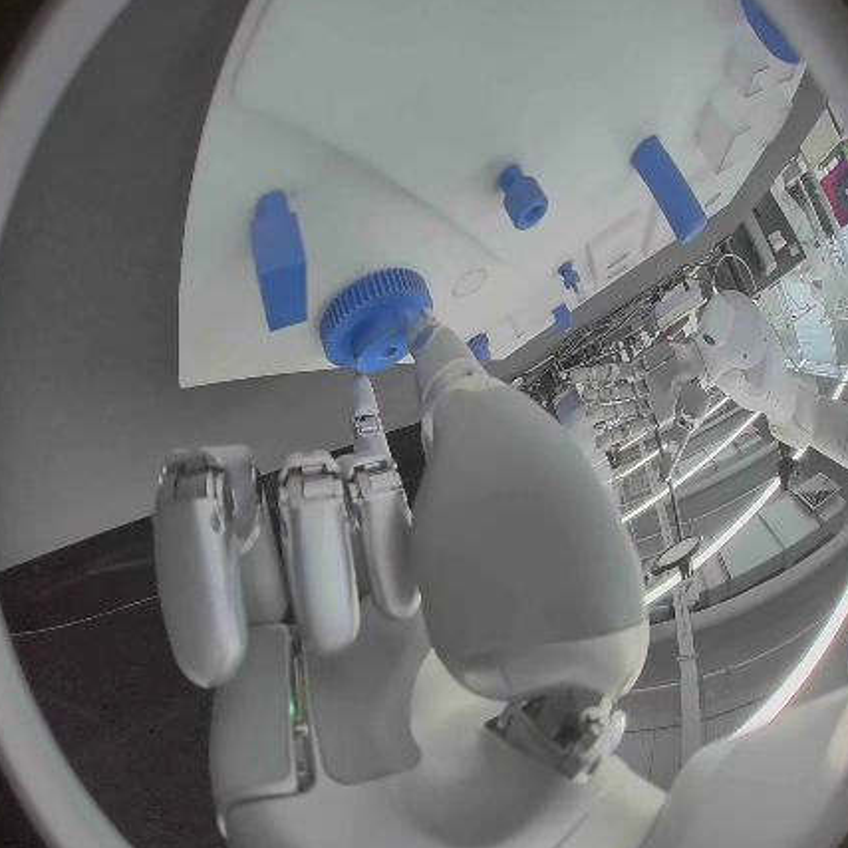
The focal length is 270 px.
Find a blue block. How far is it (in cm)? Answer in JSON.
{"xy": [275, 257], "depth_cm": 5.2}
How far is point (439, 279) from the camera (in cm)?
13.9
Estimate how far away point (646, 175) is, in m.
0.075
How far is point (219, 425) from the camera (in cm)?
15.3
